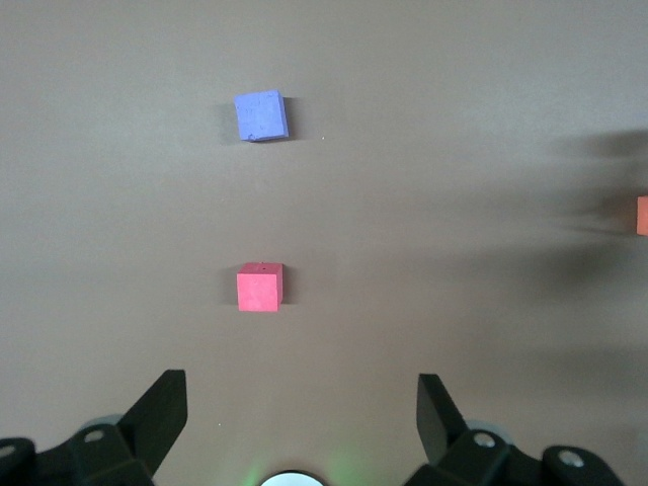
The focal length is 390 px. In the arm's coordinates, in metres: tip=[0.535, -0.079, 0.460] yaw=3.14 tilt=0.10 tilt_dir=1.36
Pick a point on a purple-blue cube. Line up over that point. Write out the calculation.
Purple-blue cube: at (259, 110)
Going straight down, the gripper lands at: (326, 233)
Gap right in the image ≈ -0.084 m
Gap up in the image ≈ 0.178 m
Image right, in the arm's axes = (cos(yaw), sin(yaw)) = (cos(3.14), sin(3.14)) = (-1.000, 0.002)
Image up, in the arm's axes = (-sin(yaw), cos(yaw)) = (-0.002, -1.000)
Move = gap right · image right + gap up · image up = -0.084 · (-1.000, 0.002) + 0.178 · (-0.002, -1.000) = (0.084, -0.178) m
Target = tip + move = (0.535, -0.079) + (0.084, -0.178) = (0.619, -0.257) m
Distance to move = √(0.084² + (-0.178)²) = 0.197 m
Lined up to begin with (within 0.02 m)? 0.197 ≥ 0.02, so no
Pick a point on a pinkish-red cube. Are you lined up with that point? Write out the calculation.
Pinkish-red cube: at (259, 280)
Going straight down, the gripper lands at: (326, 233)
Gap right in the image ≈ -0.099 m
Gap up in the image ≈ -0.061 m
Image right, in the arm's axes = (cos(yaw), sin(yaw)) = (cos(3.14), sin(3.14)) = (-1.000, 0.002)
Image up, in the arm's axes = (-sin(yaw), cos(yaw)) = (-0.002, -1.000)
Move = gap right · image right + gap up · image up = -0.099 · (-1.000, 0.002) + (-0.061) · (-0.002, -1.000) = (0.099, 0.061) m
Target = tip + move = (0.535, -0.079) + (0.099, 0.061) = (0.634, -0.018) m
Distance to move = √(0.099² + 0.061²) = 0.116 m
Lined up (within 0.02 m)? 0.116 ≥ 0.02, so no
